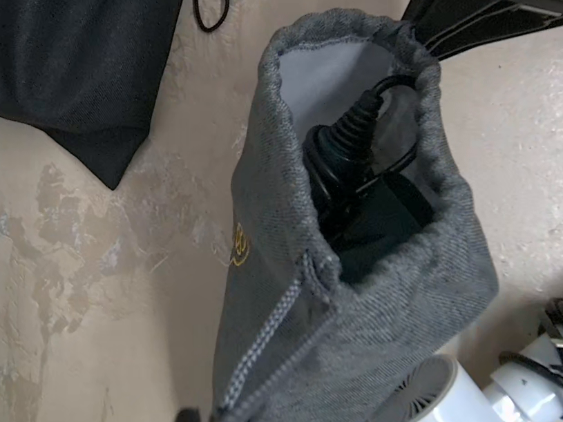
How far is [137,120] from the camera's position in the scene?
1.068 feet

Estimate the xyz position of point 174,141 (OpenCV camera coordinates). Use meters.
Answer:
(-0.083, -0.050, 0.342)

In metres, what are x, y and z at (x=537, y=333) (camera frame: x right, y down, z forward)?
(0.151, 0.067, 0.316)

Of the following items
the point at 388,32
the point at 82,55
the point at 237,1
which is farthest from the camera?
the point at 237,1

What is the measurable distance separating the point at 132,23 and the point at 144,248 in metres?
0.15

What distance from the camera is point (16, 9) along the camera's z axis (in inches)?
10.25

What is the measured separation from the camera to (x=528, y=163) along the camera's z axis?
12.75 inches

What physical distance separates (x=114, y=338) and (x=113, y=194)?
10.3 centimetres

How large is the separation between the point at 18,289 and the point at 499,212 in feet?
1.18

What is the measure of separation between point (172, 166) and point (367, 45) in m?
0.19

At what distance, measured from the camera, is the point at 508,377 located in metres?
0.29

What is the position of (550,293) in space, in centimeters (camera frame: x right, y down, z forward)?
(16.4, 4.6, 32.5)

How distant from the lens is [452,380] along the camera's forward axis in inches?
10.88

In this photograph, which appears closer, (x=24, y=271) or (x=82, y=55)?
(x=82, y=55)

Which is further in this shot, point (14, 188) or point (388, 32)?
point (14, 188)

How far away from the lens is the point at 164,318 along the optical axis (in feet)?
1.14

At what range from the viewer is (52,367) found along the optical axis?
0.35m

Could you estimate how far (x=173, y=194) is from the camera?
344 millimetres

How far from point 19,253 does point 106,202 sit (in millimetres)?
87

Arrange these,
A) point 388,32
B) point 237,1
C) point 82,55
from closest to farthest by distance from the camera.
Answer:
point 388,32
point 82,55
point 237,1

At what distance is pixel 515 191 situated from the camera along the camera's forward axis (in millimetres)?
325

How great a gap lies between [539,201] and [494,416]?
5.00 inches

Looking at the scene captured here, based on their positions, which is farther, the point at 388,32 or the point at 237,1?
the point at 237,1
